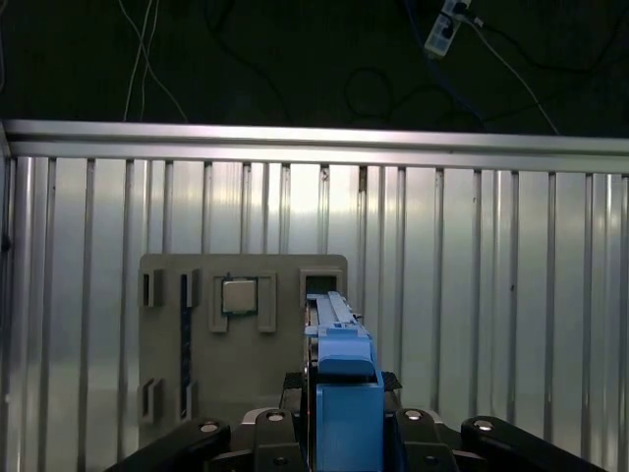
Can you estimate how far the tray @ (246, 374) is from the surface at (255, 280), in centimeters? Reply in plain English. Answer: I'd say 9.4 centimetres.
Please tell me the depth of the tray @ (246, 374) as seen from the camera. I need it in centimeters. Reply in plain English. Answer: Close to 38.8 centimetres.
Between the surface at (32, 421) and the surface at (257, 22), which is nearer the lens? Reply in plain English. Answer: Going with the surface at (32, 421).
For this image, determine the depth of the little square chip @ (238, 295). I need it in centimeters. Reply in plain English. Answer: About 38.0 centimetres from the camera.
